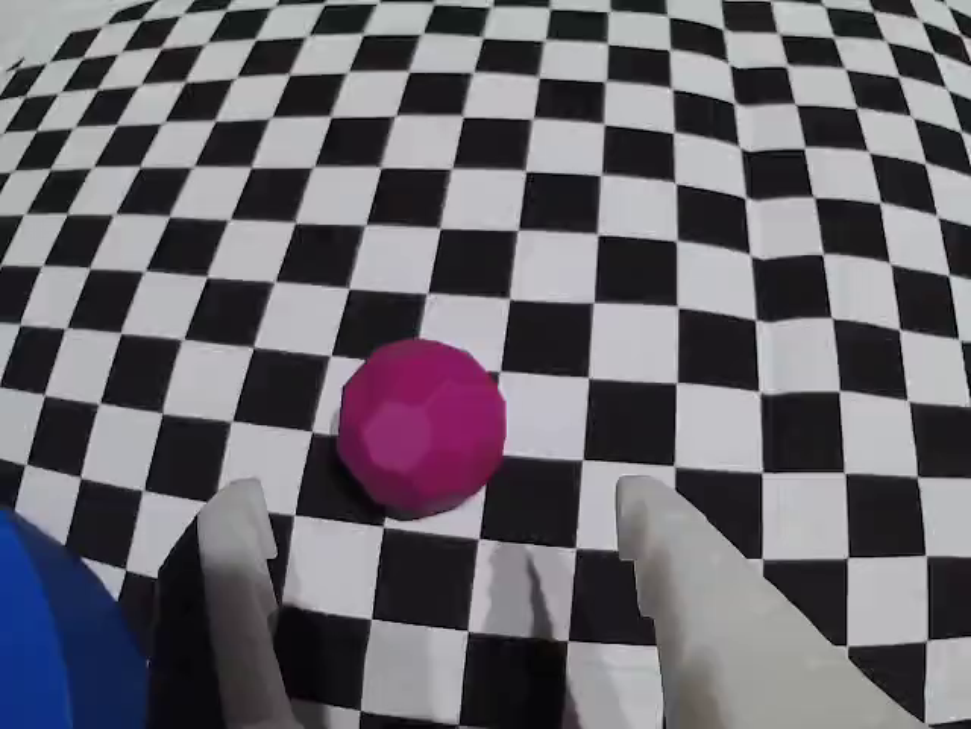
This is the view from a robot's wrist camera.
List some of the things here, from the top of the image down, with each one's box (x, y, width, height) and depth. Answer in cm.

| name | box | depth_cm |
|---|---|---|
| magenta faceted ball | [337, 340, 168, 176] | 14.8 |
| blue round object | [0, 509, 147, 220] | 11.4 |

